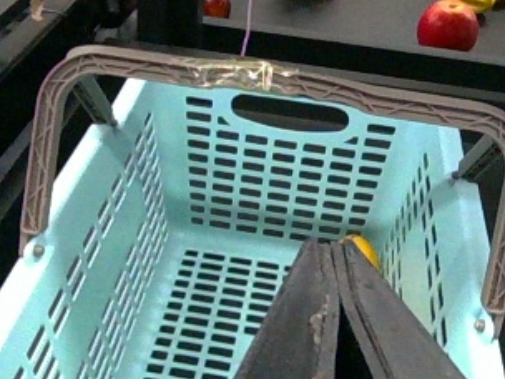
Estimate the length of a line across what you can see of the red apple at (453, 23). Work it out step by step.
Real size: about 9.4 cm
Edges: (419, 20), (479, 27)
Apparent size = sqrt((479 - 419)^2 + (27 - 20)^2) = 60 px
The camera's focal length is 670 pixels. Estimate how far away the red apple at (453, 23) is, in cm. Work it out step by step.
Depth = focal length * real size / apparent size = 670 * 9.4 / 60 = 105.0 cm
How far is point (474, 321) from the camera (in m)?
0.392
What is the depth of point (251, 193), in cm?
66.6
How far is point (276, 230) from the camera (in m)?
0.686
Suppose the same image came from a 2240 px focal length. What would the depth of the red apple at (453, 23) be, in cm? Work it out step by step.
Depth = focal length * real size / apparent size = 2240 * 9.4 / 60 = 350.9 cm
